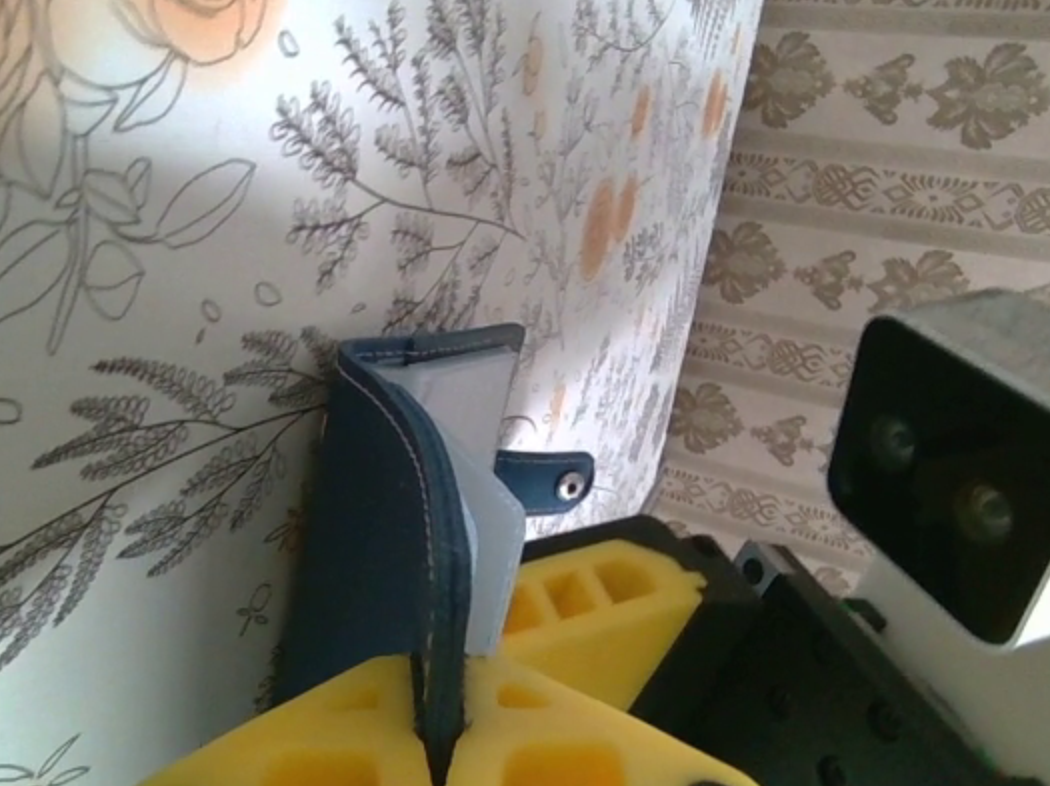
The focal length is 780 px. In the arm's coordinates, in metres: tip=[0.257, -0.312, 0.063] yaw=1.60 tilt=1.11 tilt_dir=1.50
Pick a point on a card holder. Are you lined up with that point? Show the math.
Card holder: pixel (387, 511)
Where the gripper would land, going straight down: (133, 578)
Error right in the picture ≈ 0.027 m
Error up in the picture ≈ 0.002 m
Picture right, in the arm's axes = (cos(yaw), sin(yaw)) = (cos(1.60), sin(1.60)) = (-0.029, 1.000)
Picture up, in the arm's axes = (-sin(yaw), cos(yaw)) = (-1.000, -0.029)
Move = error right × picture right + error up × picture up = 0.027 × (-0.029, 1.000) + 0.002 × (-1.000, -0.029) = (-0.003, 0.027) m
New position = tip + move = (0.257, -0.312) + (-0.003, 0.027) = (0.254, -0.285) m
Length of the move = √((-0.003)² + 0.027²) = 0.027 m
Lined up (within 0.02 m)? 0.027 ≥ 0.02, so no
